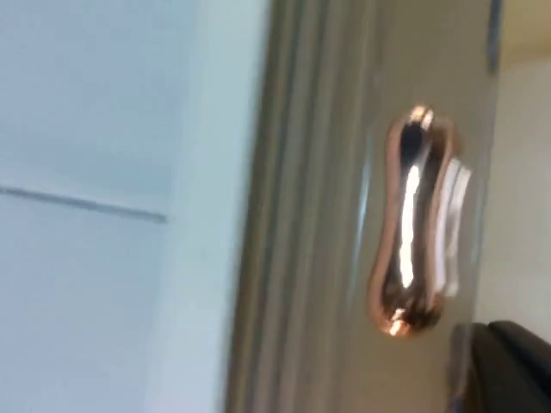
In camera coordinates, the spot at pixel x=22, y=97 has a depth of 32.5 cm.
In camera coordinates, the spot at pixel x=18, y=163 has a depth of 32.7 cm.
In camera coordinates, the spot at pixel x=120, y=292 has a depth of 37.7 cm.
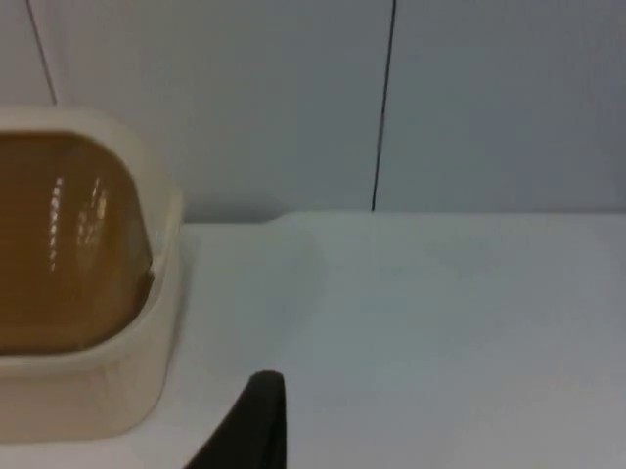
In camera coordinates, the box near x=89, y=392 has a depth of 52.2 cm.
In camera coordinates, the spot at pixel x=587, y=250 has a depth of 78.5 cm.
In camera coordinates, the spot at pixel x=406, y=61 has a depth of 69.6 cm.
